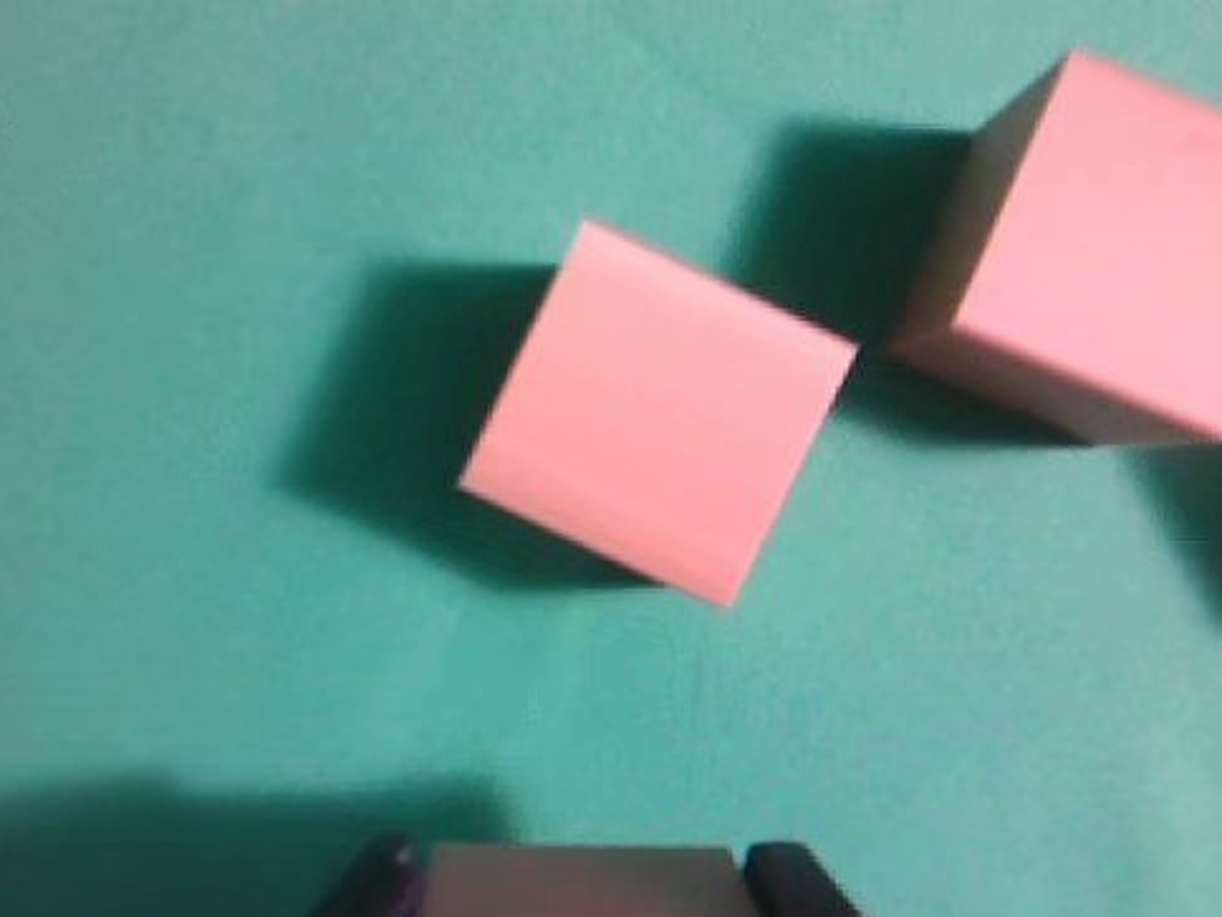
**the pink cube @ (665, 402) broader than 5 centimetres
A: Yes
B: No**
B

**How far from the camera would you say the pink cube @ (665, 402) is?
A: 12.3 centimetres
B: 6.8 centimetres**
A

